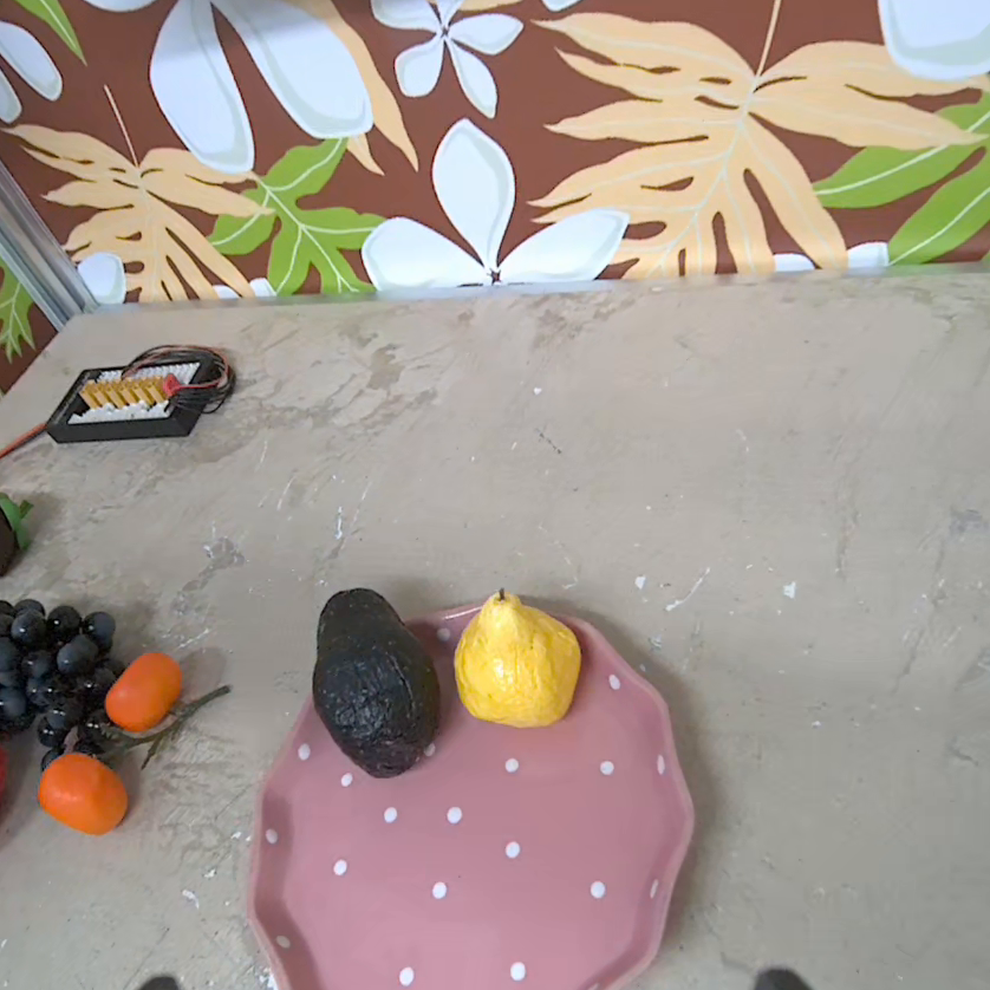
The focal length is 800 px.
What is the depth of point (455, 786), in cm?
36.4
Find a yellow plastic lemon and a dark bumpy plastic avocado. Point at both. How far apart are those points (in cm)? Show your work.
Yellow plastic lemon: pixel (515, 662), depth: about 33.9 cm
Dark bumpy plastic avocado: pixel (373, 681), depth: about 34.6 cm
Offset in the image plane: about 6.2 cm
Depth offset = 34.6 - 33.9 = 0.7 cm
Straight-line distance = sqrt(offset in the image plane^2 + depth offset^2) = sqrt(6.2^2 + 0.7^2) = 6.2 cm
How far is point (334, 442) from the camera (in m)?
0.553
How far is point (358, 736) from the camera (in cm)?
34.4
